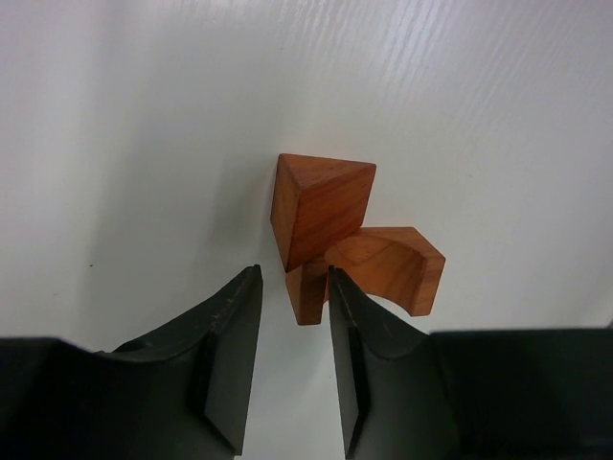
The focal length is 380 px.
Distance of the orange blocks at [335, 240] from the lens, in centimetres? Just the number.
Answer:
14.8
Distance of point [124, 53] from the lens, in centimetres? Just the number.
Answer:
12.0
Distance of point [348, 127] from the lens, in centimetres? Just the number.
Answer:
14.7
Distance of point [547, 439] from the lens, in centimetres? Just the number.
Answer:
2.9
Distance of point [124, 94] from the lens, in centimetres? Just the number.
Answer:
12.5
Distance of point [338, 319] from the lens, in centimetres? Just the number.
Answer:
10.1
